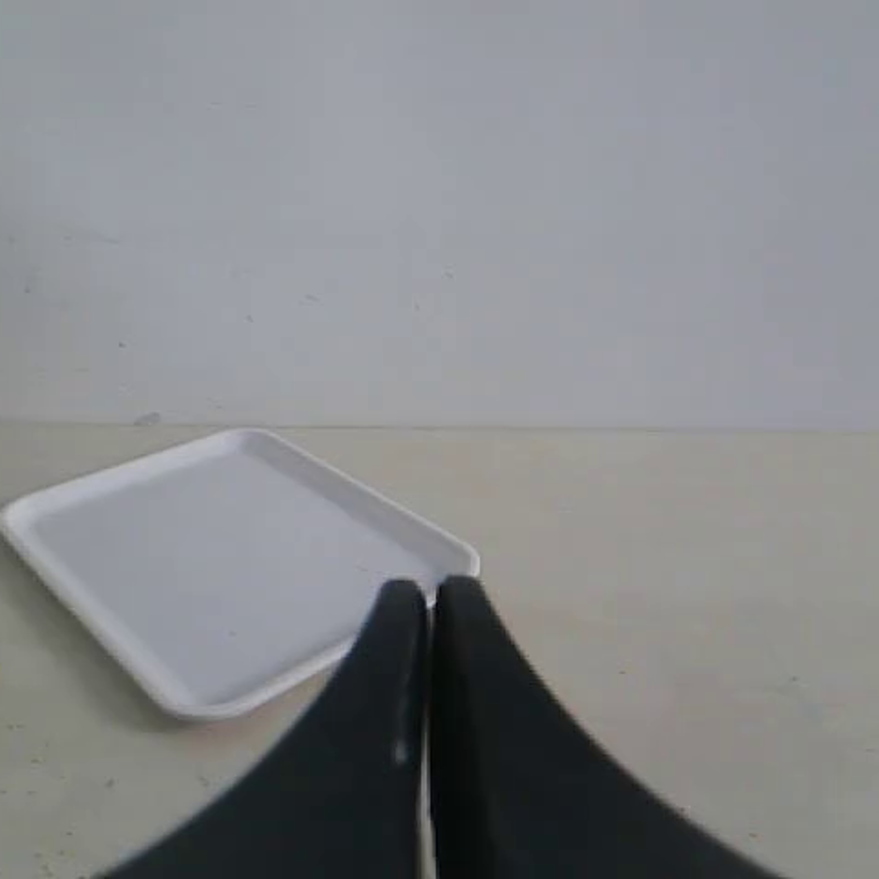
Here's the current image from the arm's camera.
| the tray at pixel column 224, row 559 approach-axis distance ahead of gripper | 36.7 centimeters |
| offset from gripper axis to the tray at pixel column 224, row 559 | left by 12.1 centimeters, down by 20.3 centimeters |
